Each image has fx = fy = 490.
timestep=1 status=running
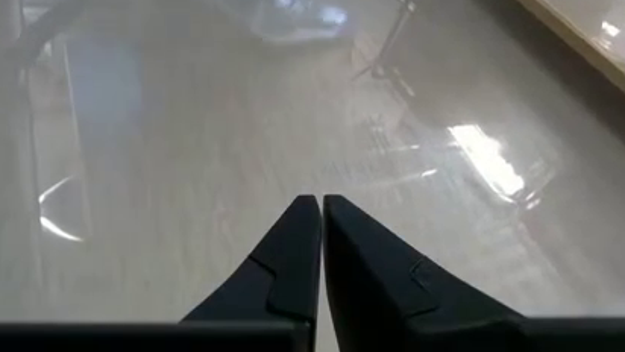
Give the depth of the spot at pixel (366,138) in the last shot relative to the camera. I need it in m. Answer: 0.33 metres.
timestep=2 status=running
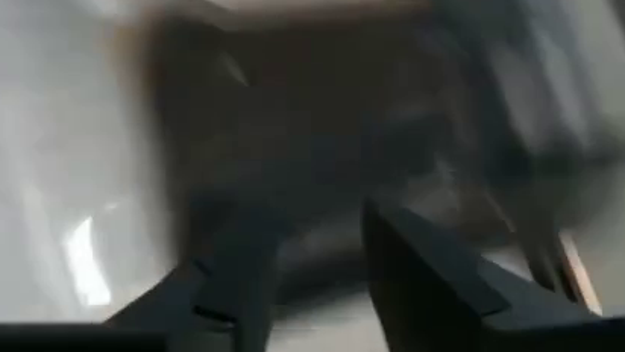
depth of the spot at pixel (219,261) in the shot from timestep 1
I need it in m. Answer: Somewhere near 0.23 metres.
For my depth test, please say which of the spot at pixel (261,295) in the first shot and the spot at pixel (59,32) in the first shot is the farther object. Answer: The spot at pixel (59,32) in the first shot is more distant.
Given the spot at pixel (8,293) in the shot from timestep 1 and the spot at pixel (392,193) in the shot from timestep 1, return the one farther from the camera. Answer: I'd go with the spot at pixel (392,193) in the shot from timestep 1.
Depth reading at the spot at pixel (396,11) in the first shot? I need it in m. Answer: 0.47 metres or so.
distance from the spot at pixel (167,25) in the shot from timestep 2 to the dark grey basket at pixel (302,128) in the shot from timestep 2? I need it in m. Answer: Best guess: 0.11 metres.
